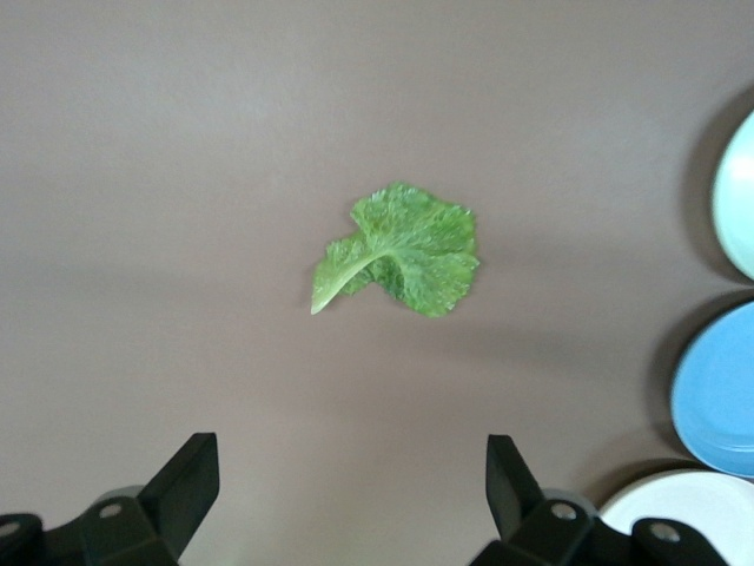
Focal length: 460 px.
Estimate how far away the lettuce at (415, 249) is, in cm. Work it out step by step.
True span ≈ 14.3 cm
Endpoints: (326, 247), (474, 251)
Span in pixels = √((474 − 326)² + (251 − 247)²) = 148 px
Depth = focal length × true span ÷ span in pixels = 460 × 14.3 ÷ 148 = 44.4 cm
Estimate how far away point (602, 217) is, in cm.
43.4
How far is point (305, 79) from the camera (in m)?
0.41
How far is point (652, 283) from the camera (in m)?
0.45
